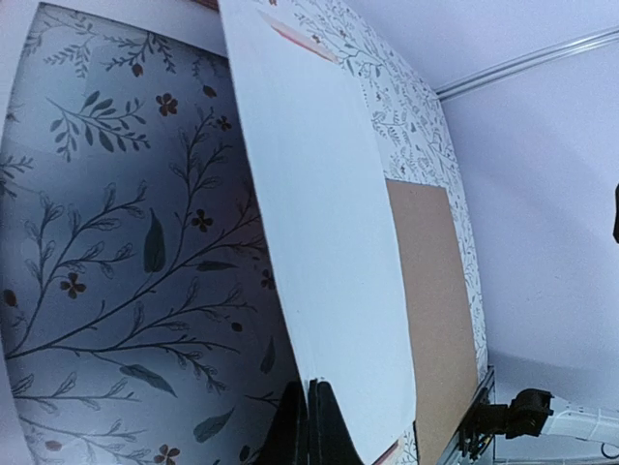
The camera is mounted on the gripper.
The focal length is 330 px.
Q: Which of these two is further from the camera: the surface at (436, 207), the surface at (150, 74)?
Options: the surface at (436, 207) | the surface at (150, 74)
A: the surface at (436, 207)
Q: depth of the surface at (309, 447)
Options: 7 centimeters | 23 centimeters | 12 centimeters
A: 7 centimeters
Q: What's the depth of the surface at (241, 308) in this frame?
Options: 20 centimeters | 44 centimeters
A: 20 centimeters
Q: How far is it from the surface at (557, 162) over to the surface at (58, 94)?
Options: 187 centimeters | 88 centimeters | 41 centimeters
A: 88 centimeters
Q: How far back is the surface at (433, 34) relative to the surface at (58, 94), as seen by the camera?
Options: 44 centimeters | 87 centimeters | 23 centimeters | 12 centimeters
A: 44 centimeters
